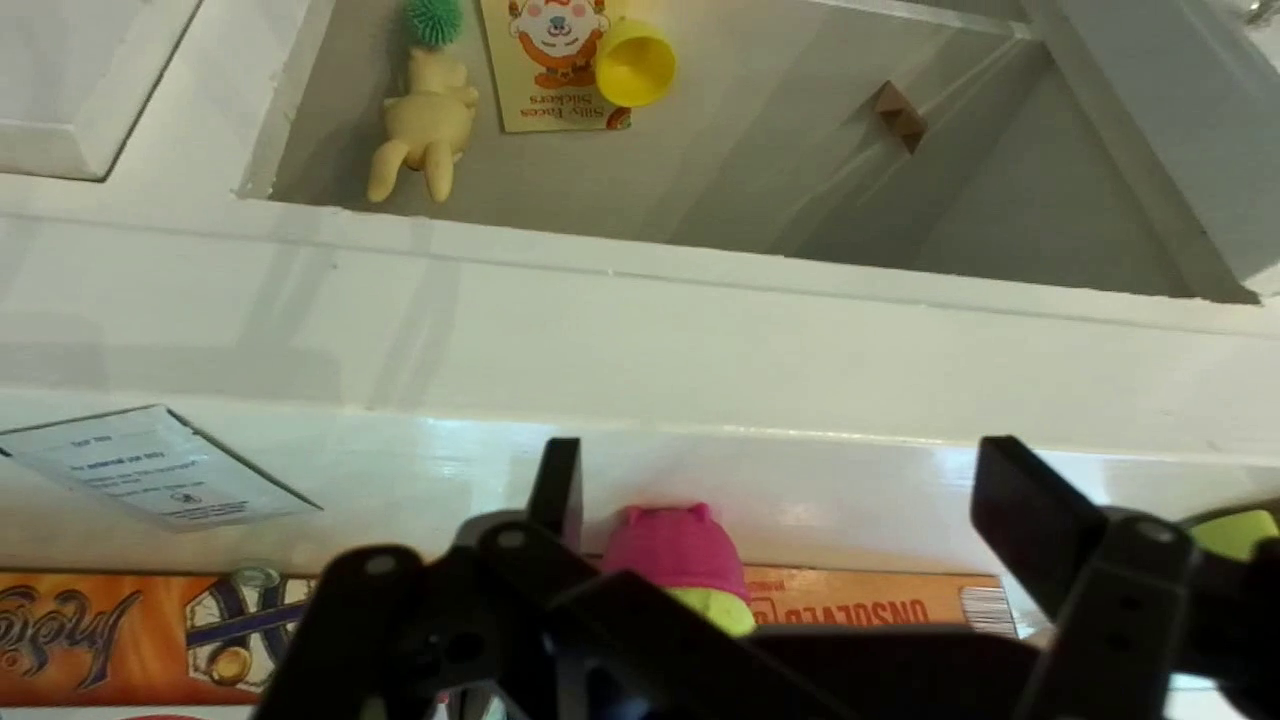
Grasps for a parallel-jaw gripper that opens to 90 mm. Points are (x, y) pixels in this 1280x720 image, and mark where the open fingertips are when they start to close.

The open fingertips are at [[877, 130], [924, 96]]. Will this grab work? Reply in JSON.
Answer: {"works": true}

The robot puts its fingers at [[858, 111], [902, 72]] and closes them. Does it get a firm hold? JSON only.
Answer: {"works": false, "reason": "slips"}

